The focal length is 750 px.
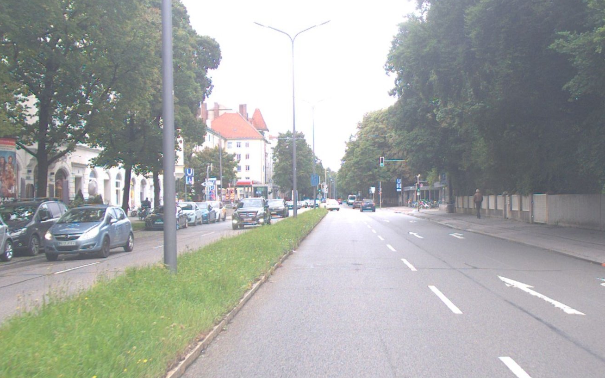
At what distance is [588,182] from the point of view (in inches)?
1345

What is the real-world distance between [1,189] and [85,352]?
24.8 m

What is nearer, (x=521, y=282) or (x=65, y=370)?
(x=65, y=370)

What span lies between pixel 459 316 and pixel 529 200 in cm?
3345

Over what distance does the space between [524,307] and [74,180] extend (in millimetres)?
49772

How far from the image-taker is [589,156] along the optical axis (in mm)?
24228

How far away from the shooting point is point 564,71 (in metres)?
27.7

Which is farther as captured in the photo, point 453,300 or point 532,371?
point 453,300

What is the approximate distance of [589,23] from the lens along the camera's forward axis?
64.1 ft

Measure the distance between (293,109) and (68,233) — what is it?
19528 millimetres

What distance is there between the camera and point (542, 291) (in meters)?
12.4

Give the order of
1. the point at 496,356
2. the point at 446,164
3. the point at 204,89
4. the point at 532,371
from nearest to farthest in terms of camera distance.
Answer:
the point at 532,371
the point at 496,356
the point at 204,89
the point at 446,164

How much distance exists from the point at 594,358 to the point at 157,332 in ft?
13.7

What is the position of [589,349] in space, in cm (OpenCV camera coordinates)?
(295, 157, 750)

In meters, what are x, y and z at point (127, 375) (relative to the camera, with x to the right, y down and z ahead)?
(-1.23, 1.25, 5.36)

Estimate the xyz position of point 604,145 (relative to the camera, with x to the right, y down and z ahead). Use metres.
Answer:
(9.67, -1.35, 23.31)

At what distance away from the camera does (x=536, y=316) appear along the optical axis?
9.58m

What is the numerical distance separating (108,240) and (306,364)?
1629 cm

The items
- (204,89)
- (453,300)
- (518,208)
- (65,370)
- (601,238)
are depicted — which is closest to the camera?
(65,370)

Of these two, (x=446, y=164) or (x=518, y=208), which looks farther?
(x=446, y=164)

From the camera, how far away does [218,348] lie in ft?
25.8

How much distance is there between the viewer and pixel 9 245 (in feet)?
73.8

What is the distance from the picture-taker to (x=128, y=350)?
5.75 metres
